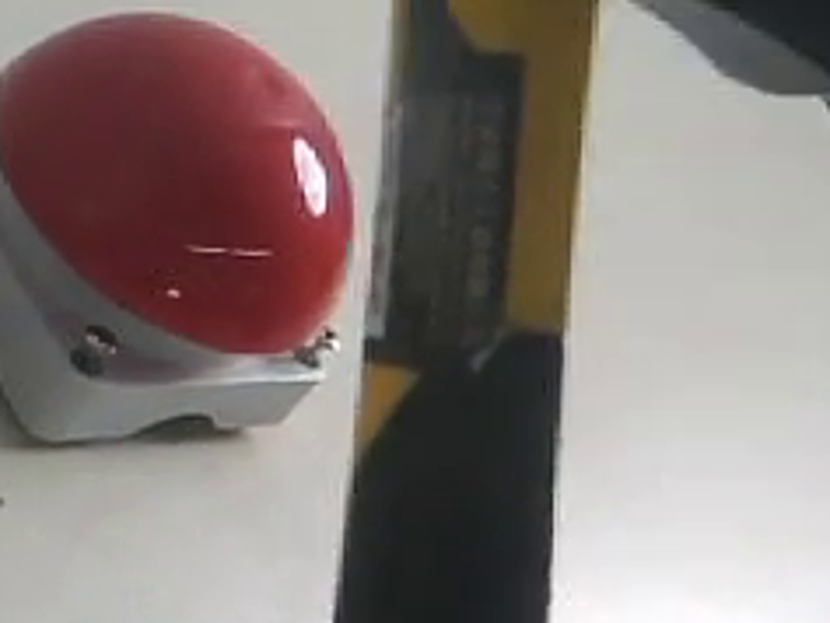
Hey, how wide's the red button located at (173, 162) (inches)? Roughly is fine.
3 in.

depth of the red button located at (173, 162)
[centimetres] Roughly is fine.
37 cm.

